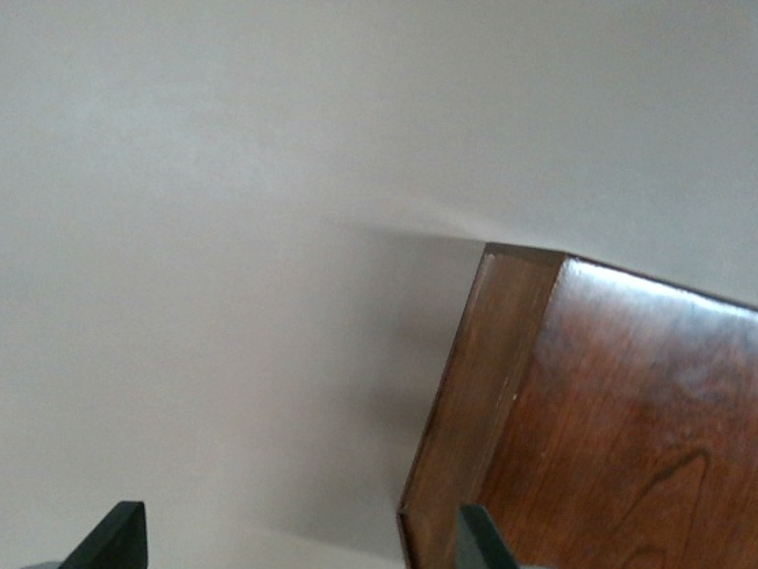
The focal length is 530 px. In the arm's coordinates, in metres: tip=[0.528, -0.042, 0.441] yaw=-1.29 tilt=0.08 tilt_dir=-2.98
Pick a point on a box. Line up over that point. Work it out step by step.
Box: pixel (602, 434)
Spot straight below the gripper: (328, 323)
Gap right in the picture ≈ 0.216 m
Gap up in the picture ≈ -0.061 m
Picture right, in the arm's axes = (cos(yaw), sin(yaw)) = (cos(-1.29), sin(-1.29)) = (0.277, -0.961)
Picture up, in the arm's axes = (-sin(yaw), cos(yaw)) = (0.961, 0.277)
Move = gap right × picture right + gap up × picture up = 0.216 × (0.277, -0.961) + (-0.061) × (0.961, 0.277) = (0.001, -0.224) m
Goal = tip + move = (0.528, -0.042) + (0.001, -0.224) = (0.529, -0.266) m
Length of the move = √(0.001² + (-0.224)²) = 0.224 m
Already lined up (within 0.02 m)? 0.224 ≥ 0.02, so no
